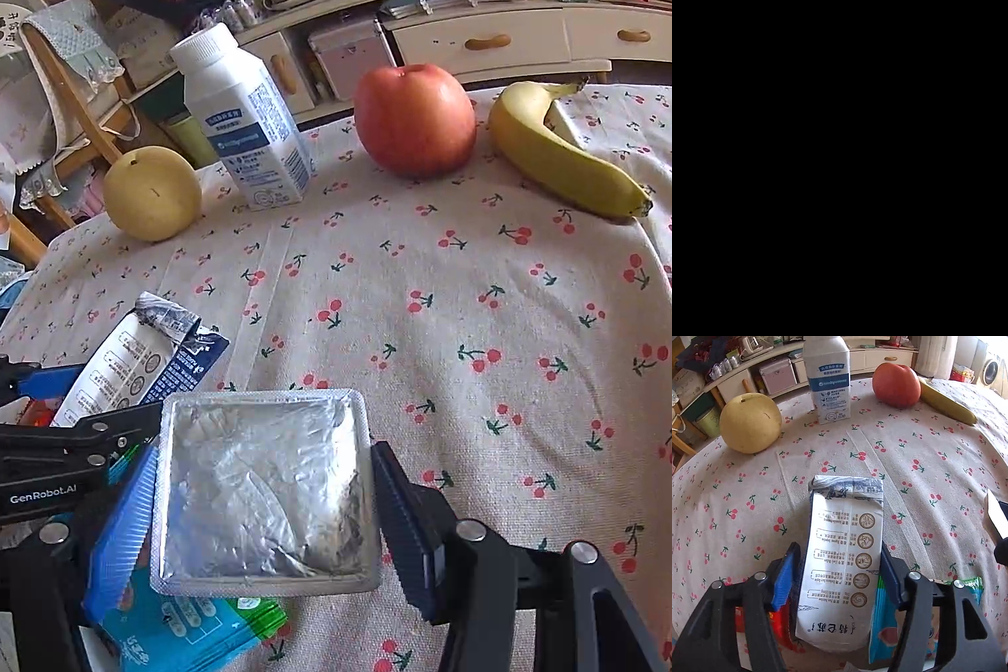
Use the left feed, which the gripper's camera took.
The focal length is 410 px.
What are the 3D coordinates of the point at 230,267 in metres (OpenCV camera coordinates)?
(-0.069, -0.045, 0.261)

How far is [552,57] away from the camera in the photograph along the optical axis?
0.905 meters

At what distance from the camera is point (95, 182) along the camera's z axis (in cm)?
154.6

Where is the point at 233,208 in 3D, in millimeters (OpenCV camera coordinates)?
(-78, -101, 306)

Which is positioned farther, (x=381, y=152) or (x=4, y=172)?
(x=4, y=172)

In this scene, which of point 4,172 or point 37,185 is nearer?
point 4,172

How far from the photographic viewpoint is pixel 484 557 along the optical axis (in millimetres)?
67

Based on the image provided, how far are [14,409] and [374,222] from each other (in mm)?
316

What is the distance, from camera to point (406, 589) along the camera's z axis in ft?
0.245

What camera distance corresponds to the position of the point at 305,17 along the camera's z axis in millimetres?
933

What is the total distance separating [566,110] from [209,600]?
0.355 m

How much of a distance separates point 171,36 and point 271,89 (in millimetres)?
1307

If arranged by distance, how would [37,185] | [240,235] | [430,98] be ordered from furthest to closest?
[37,185] > [240,235] > [430,98]

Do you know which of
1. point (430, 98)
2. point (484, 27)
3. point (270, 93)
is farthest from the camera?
point (484, 27)

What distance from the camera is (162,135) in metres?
1.400

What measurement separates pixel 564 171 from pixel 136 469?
22.8cm

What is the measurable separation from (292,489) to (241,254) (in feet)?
0.636

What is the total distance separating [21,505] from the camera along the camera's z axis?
0.322 feet

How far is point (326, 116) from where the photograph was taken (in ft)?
4.014

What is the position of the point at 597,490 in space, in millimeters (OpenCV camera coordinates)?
(96, 53, 117)

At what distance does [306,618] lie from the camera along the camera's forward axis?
0.125 meters

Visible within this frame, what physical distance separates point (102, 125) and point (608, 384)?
1.474m
